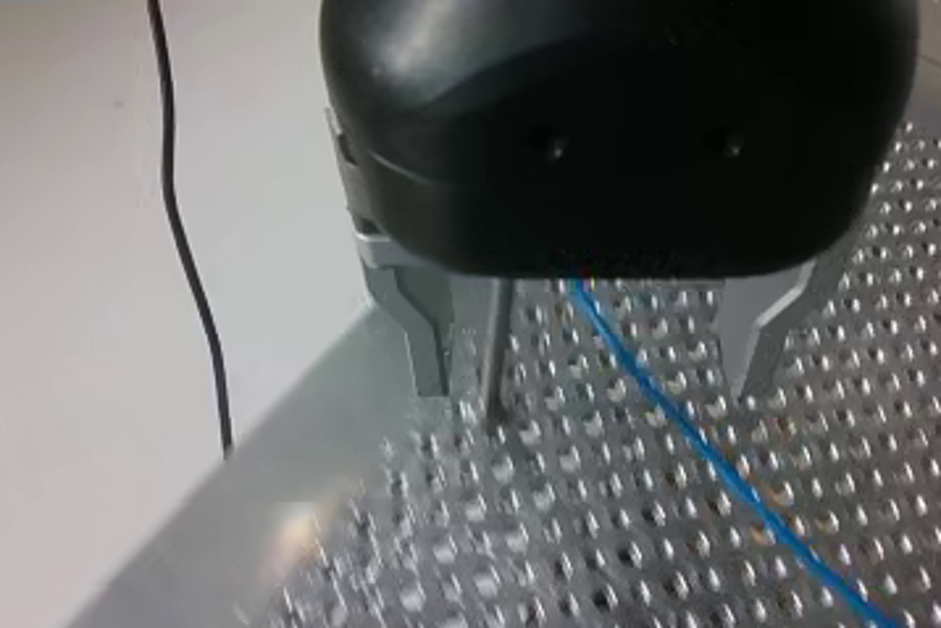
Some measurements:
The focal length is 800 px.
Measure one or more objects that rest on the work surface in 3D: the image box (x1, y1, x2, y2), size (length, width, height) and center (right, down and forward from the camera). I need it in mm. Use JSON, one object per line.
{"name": "thin metal rod", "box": [481, 279, 515, 423], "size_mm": [10, 8, 90], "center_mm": [10, 18, 304]}

